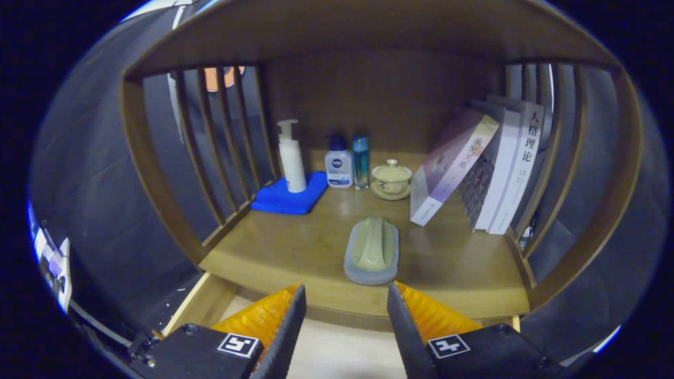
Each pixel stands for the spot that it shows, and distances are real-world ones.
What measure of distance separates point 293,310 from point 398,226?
286mm

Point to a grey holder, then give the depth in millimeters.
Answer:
(372,251), 253 millimeters

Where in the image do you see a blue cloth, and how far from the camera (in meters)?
(289, 197), 0.431 meters

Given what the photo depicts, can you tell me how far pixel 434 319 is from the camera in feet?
0.270

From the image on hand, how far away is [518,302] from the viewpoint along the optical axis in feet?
0.548

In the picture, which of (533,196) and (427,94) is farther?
(427,94)

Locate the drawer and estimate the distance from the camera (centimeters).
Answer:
(346, 359), 22.5 centimeters

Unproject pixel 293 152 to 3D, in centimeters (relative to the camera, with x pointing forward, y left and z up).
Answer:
(42.9, 8.8, 8.6)

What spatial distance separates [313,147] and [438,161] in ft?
0.908

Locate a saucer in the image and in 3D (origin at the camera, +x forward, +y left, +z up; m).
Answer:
(380, 194), at (0.430, -0.088, -0.012)

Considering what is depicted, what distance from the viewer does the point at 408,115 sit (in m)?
0.389

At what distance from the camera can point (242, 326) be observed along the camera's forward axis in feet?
0.254

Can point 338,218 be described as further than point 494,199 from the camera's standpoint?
Yes

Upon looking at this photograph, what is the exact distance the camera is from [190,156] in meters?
0.285

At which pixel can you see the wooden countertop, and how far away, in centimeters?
(292, 245), 33.4 centimeters

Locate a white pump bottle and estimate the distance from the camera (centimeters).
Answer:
(291, 156), 43.1 centimeters

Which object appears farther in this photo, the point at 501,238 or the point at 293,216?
the point at 293,216

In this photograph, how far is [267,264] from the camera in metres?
0.298

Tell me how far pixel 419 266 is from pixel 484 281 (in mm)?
102

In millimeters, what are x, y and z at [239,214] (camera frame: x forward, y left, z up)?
(406, 198, -56)

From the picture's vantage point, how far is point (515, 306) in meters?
0.163

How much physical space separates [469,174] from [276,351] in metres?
0.427

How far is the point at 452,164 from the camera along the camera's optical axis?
277 millimetres
